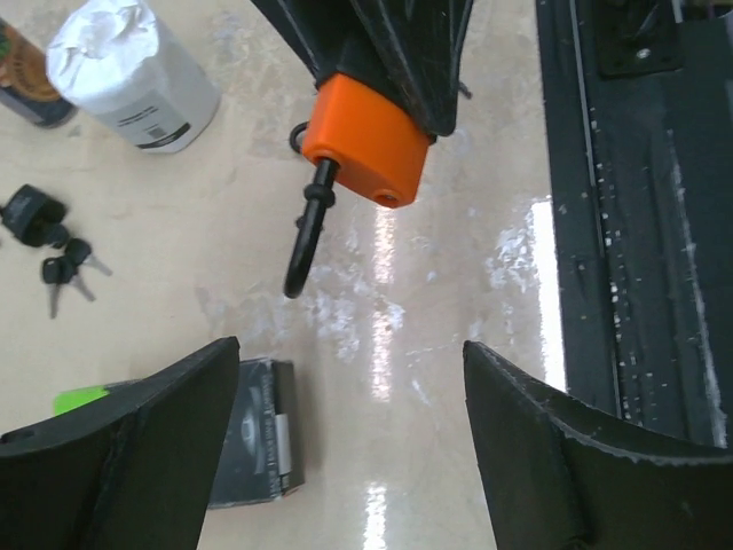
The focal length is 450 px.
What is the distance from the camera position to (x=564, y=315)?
371mm

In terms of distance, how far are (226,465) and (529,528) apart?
273mm

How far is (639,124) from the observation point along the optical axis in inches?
15.59

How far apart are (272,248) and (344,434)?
18.6cm

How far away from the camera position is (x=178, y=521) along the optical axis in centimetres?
10.1

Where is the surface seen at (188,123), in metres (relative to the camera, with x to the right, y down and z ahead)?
(-0.192, -0.161, 0.459)

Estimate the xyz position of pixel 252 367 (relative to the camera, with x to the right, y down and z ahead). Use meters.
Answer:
(-0.088, 0.064, 0.325)

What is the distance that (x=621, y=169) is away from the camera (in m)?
0.390

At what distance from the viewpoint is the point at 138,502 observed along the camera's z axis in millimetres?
84

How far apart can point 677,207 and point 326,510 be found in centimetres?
38.5

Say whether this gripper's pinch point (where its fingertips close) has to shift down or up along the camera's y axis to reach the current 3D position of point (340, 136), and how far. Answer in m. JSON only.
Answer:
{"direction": "up", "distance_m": 0.066}

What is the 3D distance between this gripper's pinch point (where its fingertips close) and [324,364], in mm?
255

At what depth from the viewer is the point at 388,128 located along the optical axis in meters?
0.141

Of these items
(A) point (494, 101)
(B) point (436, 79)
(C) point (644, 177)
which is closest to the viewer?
(B) point (436, 79)

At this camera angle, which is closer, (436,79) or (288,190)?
(436,79)

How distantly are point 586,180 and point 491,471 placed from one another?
35.5 cm

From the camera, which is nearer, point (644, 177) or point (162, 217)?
point (644, 177)

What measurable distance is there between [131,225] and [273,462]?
1.016 ft

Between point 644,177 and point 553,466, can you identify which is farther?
point 644,177

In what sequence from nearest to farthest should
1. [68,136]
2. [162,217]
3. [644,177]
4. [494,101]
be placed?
[644,177]
[494,101]
[162,217]
[68,136]

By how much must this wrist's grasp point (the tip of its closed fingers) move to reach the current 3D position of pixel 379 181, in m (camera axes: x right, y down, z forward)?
(0.010, -0.055, -0.006)

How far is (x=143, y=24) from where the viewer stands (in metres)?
0.383

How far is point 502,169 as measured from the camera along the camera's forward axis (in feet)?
1.359

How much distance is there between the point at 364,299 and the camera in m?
0.404

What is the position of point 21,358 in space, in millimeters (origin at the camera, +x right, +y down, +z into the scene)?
(-361, 81, 451)

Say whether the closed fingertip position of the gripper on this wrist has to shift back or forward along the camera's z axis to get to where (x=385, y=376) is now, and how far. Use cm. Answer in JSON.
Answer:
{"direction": "forward", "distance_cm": 23.5}

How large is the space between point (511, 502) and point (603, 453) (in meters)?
0.044
